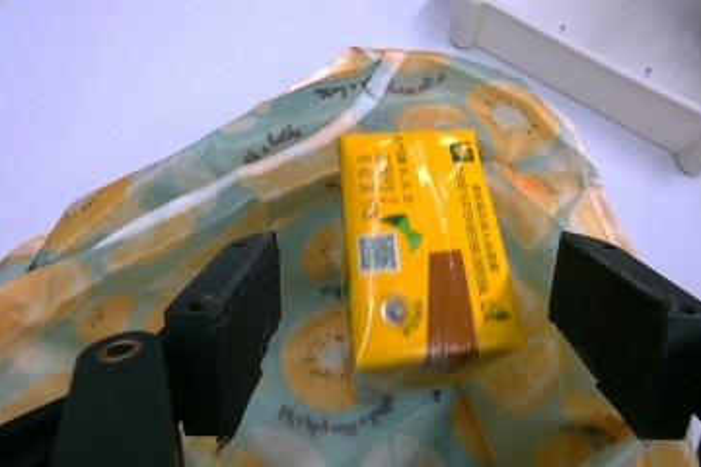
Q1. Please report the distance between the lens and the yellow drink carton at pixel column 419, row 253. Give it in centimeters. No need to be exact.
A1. 10

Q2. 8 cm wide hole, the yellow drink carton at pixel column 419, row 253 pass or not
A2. yes

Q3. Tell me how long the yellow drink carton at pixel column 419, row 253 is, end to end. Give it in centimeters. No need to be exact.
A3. 6

